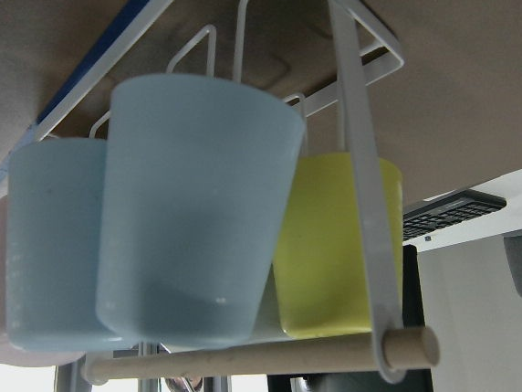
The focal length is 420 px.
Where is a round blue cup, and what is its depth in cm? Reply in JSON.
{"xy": [202, 156], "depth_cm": 13.1}
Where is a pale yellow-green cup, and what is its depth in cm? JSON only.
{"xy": [319, 275], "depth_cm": 20.3}
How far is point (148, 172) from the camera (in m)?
0.134
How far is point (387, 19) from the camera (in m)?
0.228
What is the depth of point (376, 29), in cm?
22.2
